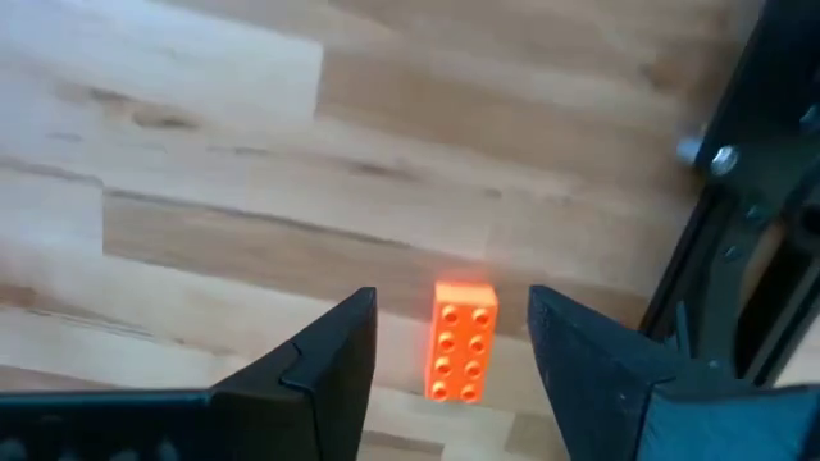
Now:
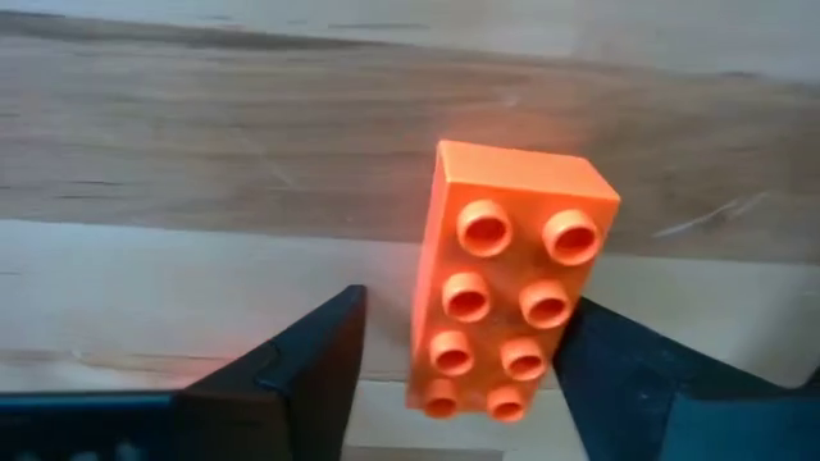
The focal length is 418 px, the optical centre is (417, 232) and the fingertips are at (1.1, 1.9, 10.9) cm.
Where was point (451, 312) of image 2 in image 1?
[441, 348]
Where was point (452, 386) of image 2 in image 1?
[444, 382]
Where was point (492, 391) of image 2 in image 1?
[461, 385]
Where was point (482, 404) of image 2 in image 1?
[457, 392]
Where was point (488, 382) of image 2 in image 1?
[459, 380]
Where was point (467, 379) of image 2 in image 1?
[450, 379]
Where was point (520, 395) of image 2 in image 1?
[474, 387]
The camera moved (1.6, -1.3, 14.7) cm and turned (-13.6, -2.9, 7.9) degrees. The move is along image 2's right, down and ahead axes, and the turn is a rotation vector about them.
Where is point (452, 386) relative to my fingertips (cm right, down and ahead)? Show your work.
Match in image 1: (444, 382)
Lens distortion: small
Without the rotation = (444, 382) rotated by (13.6, 2.9, -7.9) degrees = (476, 272)
Parallax in y = 272 − 386 = -114 px
Pixels from centre = 272 − 232 = 40 px
Depth = (focal length × move down − pixels from centre × move ahead) / parallax = (418 × (-1.3) − 40 × 14.7) / (-114) = (-543.4 − 588) / (-114) = -1131.4 / (-114) = 9.9 cm
Right of the camera = (x − centre x) × depth / focal length = (452 − 417) × 9.9 / 418 = 0.8 cm
Down from the camera = (y − centre y) × depth / focal length = (386 − 232) × 9.9 / 418 = 3.6 cm
From the fingertips = (right, down, depth) − fingertips = (0.8, 3.6, 9.9) − (1.1, 1.9, 10.9) = (-0.3, 1.7, -1.0) cm
Between the fingers? maybe
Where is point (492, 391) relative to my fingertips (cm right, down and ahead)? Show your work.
Match in image 1: (461, 385)
Lens distortion: small
Without the rotation = (461, 385) rotated by (13.6, 2.9, -7.9) degrees = (493, 272)
Parallax in y = 272 − 391 = -119 px
Pixels from centre = 272 − 232 = 40 px
Depth = (focal length × move down − pixels from centre × move ahead) / parallax = (418 × (-1.3) − 40 × 14.7) / (-119) = (-543.4 − 588) / (-119) = -1131.4 / (-119) = 9.5 cm
Right of the camera = (x − centre x) × depth / focal length = (492 − 417) × 9.5 / 418 = 1.7 cm
Down from the camera = (y − centre y) × depth / focal length = (391 − 232) × 9.5 / 418 = 3.6 cm
From the fingertips = (right, down, depth) − fingertips = (1.7, 3.6, 9.5) − (1.1, 1.9, 10.9) = (0.6, 1.7, -1.4) cm
Between the fingers? maybe
